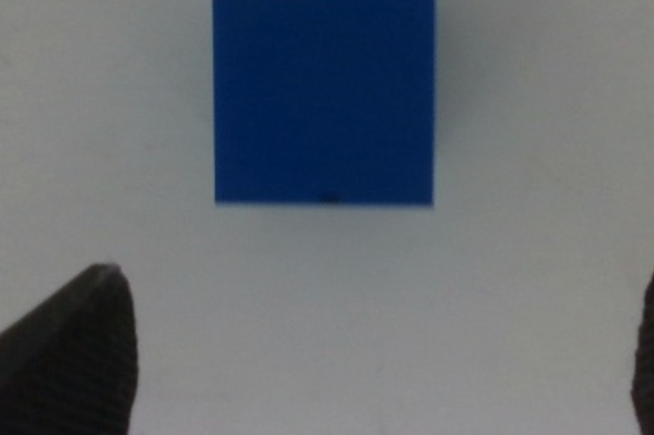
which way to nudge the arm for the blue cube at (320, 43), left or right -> left
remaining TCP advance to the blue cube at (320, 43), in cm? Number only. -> 8.1
